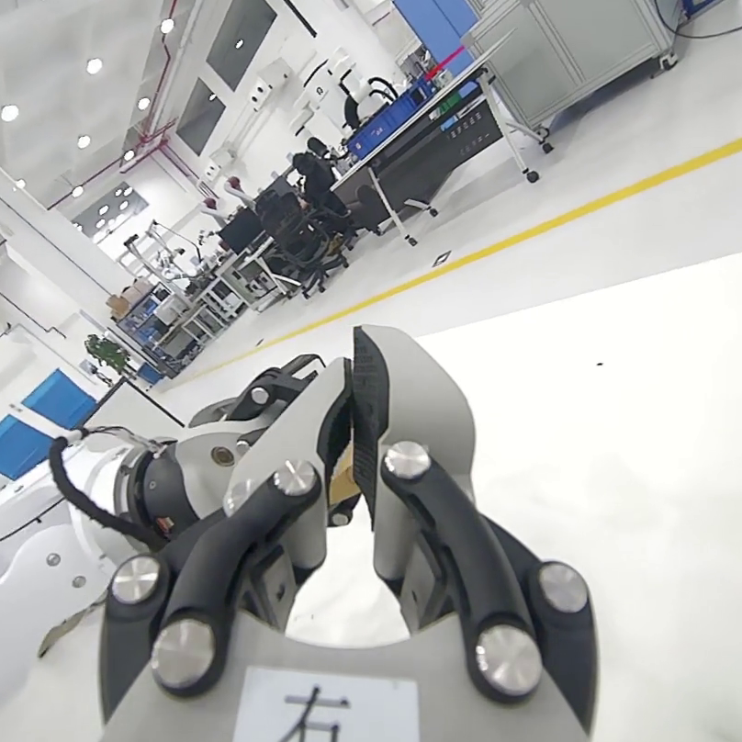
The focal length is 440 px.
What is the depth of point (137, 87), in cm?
572.9
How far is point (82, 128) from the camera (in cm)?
568.6
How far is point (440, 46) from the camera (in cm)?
347.2
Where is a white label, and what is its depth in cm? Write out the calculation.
Location: (302, 726)
Opposite edges: (236, 722), (419, 738)
Size in the image = sqrt((419 - 236)^2 + (738 - 722)^2) = 184 px
Physical size ≈ 2.4 cm
Distance = focal length * physical size / size in the image = 440 * 2.4 / 184 = 5.7 cm
